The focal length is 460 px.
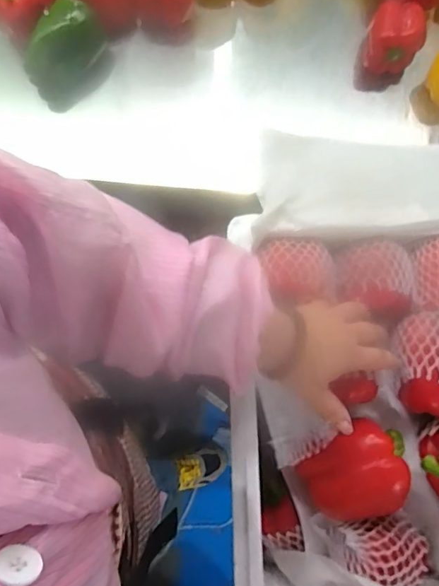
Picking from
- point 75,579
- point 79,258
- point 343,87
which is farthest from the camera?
point 343,87

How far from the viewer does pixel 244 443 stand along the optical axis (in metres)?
0.477

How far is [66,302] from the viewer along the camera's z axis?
0.306 meters

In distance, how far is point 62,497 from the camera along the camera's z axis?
226mm

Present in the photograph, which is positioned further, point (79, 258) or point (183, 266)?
point (183, 266)

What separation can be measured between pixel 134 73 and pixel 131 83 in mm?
15

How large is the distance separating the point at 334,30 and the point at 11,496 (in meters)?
0.728

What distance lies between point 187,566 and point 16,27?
1.181 metres

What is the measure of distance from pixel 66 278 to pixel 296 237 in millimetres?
304

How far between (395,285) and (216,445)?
2.766 ft

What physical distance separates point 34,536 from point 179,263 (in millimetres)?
195

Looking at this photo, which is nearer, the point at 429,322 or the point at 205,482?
the point at 429,322

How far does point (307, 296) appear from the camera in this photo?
0.499m

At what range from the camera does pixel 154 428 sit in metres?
1.190

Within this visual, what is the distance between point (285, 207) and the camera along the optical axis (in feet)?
1.685

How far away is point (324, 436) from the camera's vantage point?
1.547 ft

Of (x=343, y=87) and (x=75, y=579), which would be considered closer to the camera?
(x=75, y=579)

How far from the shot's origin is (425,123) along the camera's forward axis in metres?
0.640

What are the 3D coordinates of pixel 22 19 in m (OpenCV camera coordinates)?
(-0.279, -0.387, 0.649)

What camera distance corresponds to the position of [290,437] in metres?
0.475

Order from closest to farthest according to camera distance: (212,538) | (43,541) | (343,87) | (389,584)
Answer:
1. (43,541)
2. (389,584)
3. (343,87)
4. (212,538)

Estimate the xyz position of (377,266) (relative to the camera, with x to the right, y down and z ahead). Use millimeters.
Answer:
(173, -30, 504)

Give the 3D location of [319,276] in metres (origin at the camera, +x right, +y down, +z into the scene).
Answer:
(0.112, -0.018, 0.512)
